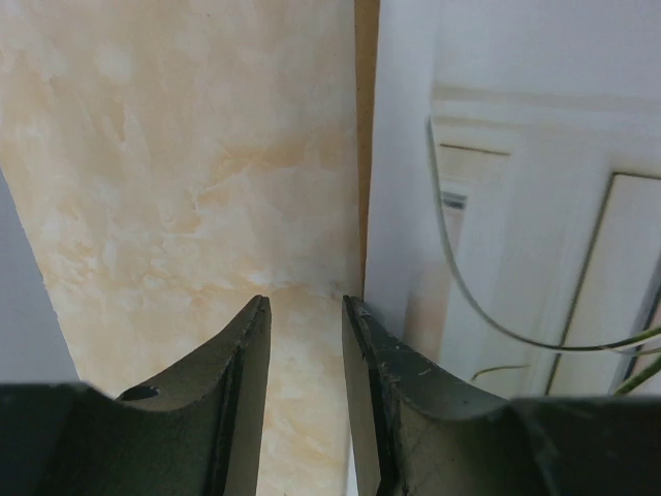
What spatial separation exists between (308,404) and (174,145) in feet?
0.365

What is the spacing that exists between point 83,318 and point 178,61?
140 mm

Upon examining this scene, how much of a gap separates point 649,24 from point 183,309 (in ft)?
0.568

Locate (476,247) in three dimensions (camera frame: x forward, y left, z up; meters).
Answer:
(0.131, -0.042, 0.000)

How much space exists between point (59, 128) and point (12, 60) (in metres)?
0.033

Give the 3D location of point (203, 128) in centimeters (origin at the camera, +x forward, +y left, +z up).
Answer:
(15.0, 4.3, 4.1)

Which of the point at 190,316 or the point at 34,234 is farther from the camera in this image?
the point at 34,234

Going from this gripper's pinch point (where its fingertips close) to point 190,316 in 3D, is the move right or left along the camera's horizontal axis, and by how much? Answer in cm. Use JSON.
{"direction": "left", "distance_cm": 5.1}

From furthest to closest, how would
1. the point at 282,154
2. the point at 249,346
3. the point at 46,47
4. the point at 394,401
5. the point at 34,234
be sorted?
the point at 34,234 → the point at 46,47 → the point at 282,154 → the point at 249,346 → the point at 394,401

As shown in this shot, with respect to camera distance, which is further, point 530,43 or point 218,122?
point 218,122

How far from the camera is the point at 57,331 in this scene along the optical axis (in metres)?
0.228

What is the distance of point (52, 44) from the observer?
0.533ft

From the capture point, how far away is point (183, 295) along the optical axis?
182 millimetres

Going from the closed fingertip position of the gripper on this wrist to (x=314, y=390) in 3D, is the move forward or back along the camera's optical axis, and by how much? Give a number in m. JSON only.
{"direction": "forward", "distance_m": 0.023}

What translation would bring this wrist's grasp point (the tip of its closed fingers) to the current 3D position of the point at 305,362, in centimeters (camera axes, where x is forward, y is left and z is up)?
(2.0, 0.2, -2.4)

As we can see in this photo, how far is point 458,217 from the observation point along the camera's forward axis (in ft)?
0.424

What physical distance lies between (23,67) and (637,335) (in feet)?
0.759

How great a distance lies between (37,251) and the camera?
0.691 ft

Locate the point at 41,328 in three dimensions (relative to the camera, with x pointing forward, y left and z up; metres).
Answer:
(0.234, 0.158, -0.044)

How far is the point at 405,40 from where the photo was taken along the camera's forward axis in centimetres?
11.5

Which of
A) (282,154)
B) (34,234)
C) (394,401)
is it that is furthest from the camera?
(34,234)

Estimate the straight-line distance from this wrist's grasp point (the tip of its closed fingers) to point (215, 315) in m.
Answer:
0.050

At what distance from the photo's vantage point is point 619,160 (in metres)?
0.109

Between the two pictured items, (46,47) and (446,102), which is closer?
(446,102)

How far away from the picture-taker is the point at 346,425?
0.172 m

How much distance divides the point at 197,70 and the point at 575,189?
0.117 meters

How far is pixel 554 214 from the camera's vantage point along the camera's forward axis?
0.120m
